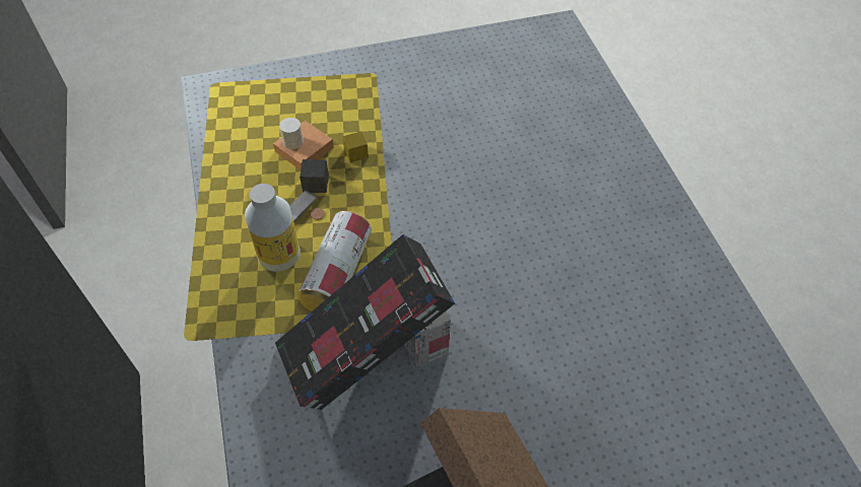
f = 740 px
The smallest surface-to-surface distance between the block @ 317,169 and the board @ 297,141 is 8 mm.
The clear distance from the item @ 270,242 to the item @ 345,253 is 31 mm.
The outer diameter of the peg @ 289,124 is 30 mm.
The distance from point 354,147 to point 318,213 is 113 mm.
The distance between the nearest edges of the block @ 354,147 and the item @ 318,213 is 93 mm.
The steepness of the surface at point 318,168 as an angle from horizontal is 0 degrees.
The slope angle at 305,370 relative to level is 35 degrees.
